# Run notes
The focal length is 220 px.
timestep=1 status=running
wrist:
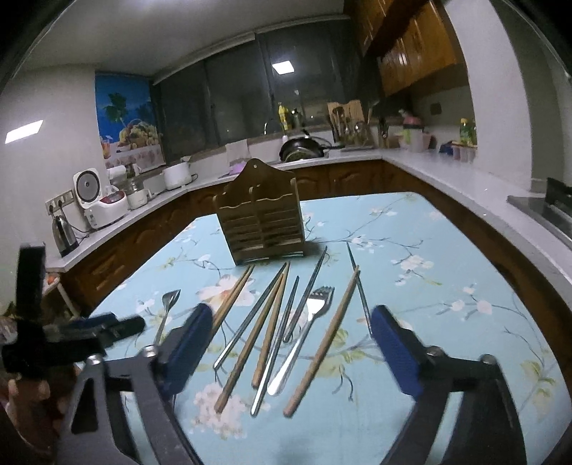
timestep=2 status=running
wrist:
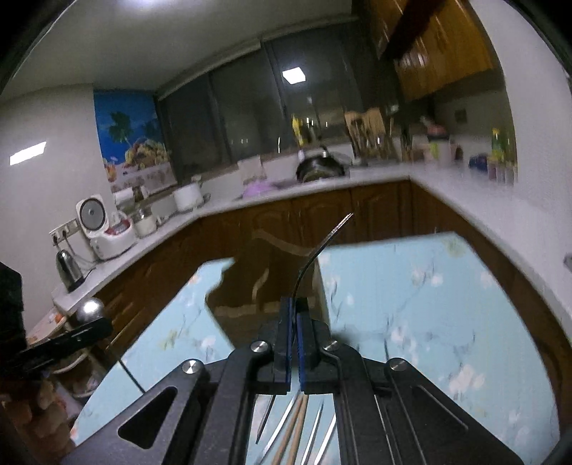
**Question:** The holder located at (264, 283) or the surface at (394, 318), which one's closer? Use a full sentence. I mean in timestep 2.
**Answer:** Of the two, the surface at (394, 318) and the holder located at (264, 283), the one nearest the camera is the holder located at (264, 283).

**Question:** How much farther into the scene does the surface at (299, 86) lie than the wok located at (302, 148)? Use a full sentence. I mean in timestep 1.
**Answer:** The surface at (299, 86) is more remote from the camera than the wok located at (302, 148) by 0.9 ft.

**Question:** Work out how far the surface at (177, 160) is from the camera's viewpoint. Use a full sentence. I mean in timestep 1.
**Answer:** The estimated depth of the surface at (177, 160) from the camera is 6.9 ft.

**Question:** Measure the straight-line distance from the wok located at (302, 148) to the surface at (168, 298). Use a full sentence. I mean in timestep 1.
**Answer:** Going straight from the wok located at (302, 148) to the surface at (168, 298) covers 4.2 ft.

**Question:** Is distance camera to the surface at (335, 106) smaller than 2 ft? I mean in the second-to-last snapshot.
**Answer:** no

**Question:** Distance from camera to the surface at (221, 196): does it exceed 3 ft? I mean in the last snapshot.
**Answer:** yes

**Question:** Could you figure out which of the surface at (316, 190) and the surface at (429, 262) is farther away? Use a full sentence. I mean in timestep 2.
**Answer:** Depth comparison of the surface at (316, 190) and the surface at (429, 262): the farther is the surface at (316, 190).

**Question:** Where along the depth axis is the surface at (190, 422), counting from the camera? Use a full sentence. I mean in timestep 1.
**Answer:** The camera is separated from the surface at (190, 422) by 0.5 ft.

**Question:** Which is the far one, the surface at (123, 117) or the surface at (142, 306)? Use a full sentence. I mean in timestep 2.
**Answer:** Comparing the surface at (123, 117) with the surface at (142, 306), the object at greater depth is the surface at (123, 117).

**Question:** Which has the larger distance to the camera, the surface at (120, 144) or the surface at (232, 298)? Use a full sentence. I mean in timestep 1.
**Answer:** When the surface at (120, 144) and the surface at (232, 298) are compared by camera distance, the farther is the surface at (120, 144).

